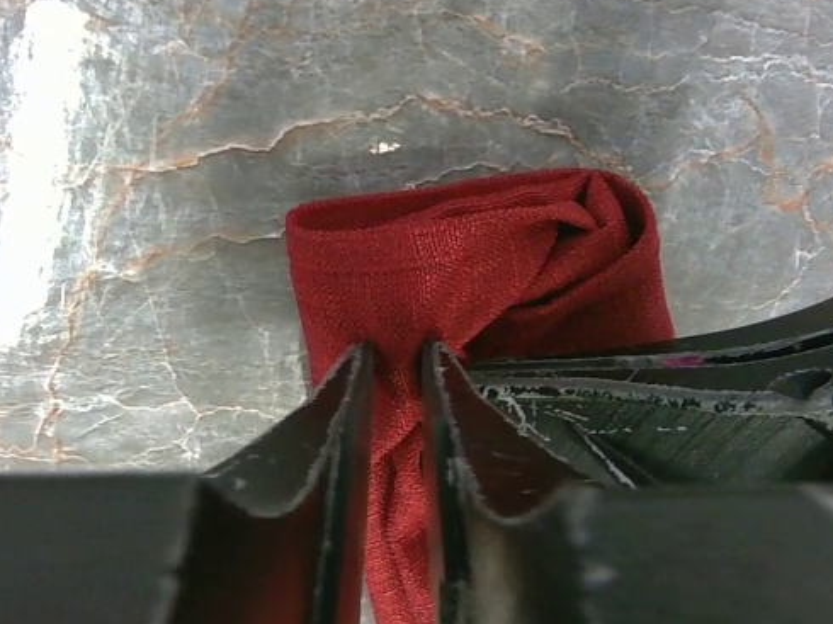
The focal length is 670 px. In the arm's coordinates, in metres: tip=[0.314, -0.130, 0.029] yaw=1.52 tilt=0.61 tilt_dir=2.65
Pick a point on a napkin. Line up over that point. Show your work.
Napkin: pixel (480, 266)
Spot straight below the gripper: (396, 359)
Error right in the image ~ 0.017 m
Error up in the image ~ 0.023 m
Image right, in the arm's axes = (cos(yaw), sin(yaw)) = (cos(1.52), sin(1.52)) = (0.051, 0.999)
Image up, in the arm's axes = (-sin(yaw), cos(yaw)) = (-0.999, 0.051)
Move = error right * image right + error up * image up = 0.017 * (0.051, 0.999) + 0.023 * (-0.999, 0.051) = (-0.022, 0.018) m
Goal = tip + move = (0.314, -0.130) + (-0.022, 0.018) = (0.292, -0.112) m
Distance to move = sqrt((-0.022)**2 + 0.018**2) = 0.028 m
Lined up to begin with (within 0.02 m)? 0.028 >= 0.02, so no
